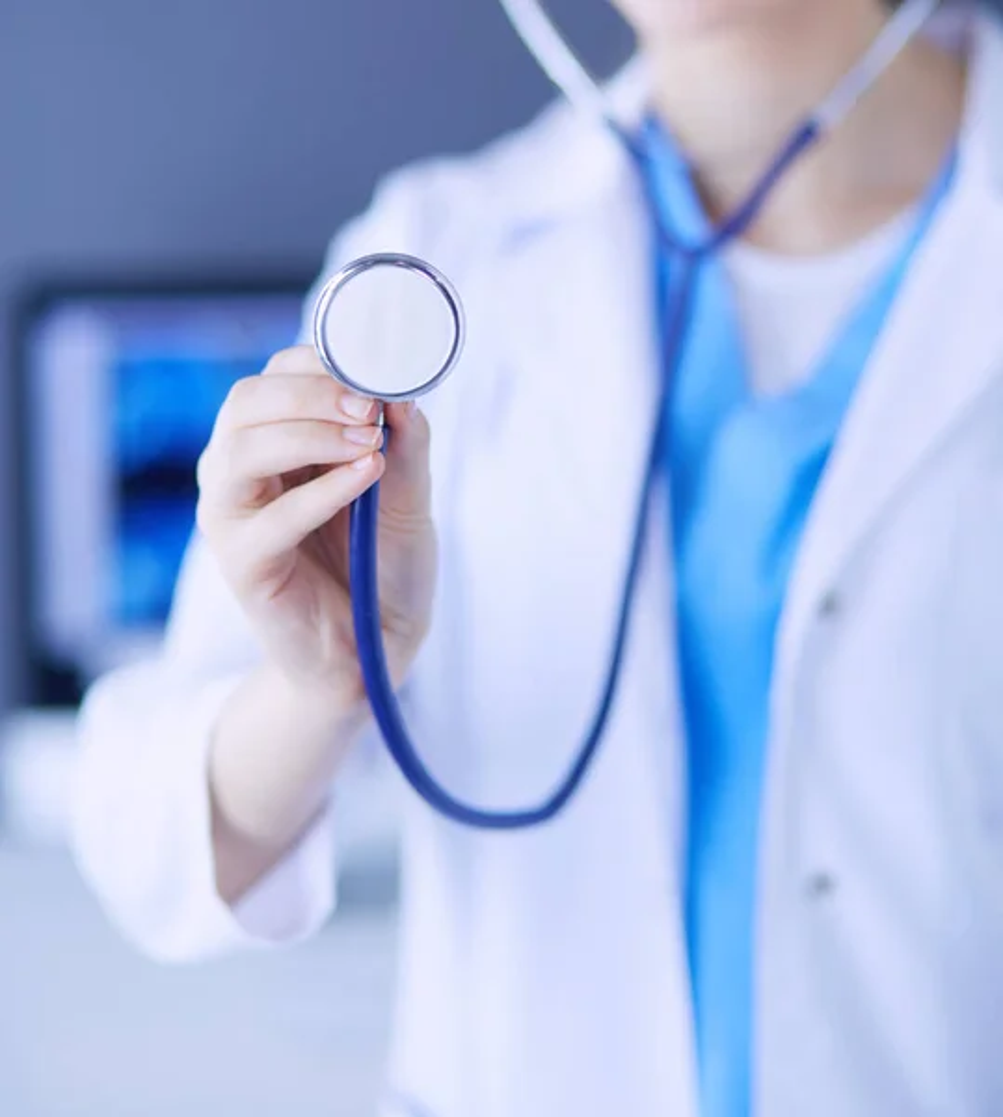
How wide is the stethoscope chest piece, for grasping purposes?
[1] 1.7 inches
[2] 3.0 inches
[1]
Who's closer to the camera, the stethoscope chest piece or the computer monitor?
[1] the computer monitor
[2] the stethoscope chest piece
[2]
